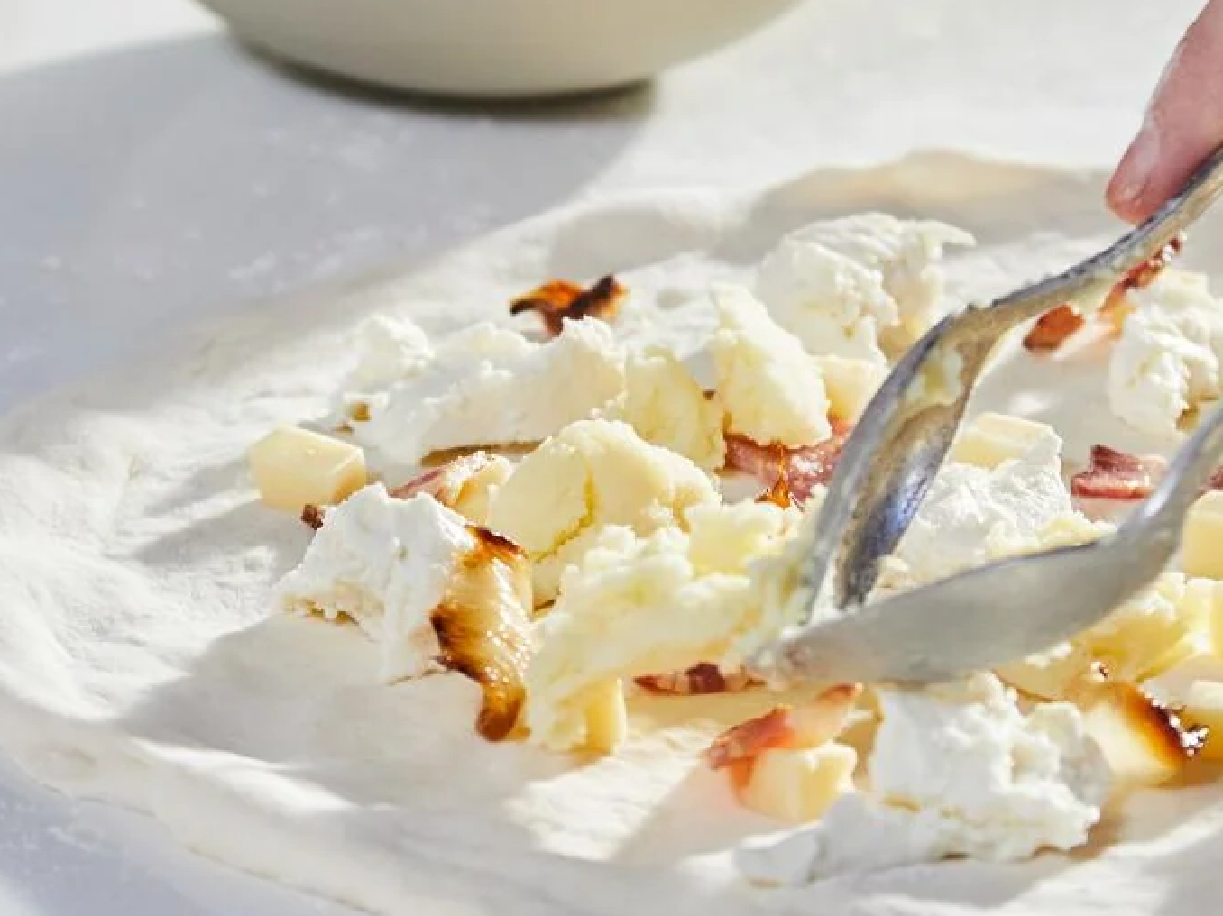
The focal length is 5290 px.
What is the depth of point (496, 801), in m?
0.717
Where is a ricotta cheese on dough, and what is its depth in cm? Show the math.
Location: (955, 788)
Edges: (742, 855), (1095, 743)
Span in the image = sqrt((1095 - 742)^2 + (855 - 743)^2) = 370 px
Real span: about 4.9 cm
Distance from the camera = focal length * real span / span in the image = 5290 * 4.9 / 370 = 70.1 cm
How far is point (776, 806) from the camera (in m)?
0.713
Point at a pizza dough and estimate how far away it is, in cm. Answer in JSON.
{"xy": [1186, 882], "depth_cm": 70.1}
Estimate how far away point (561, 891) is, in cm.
69.6
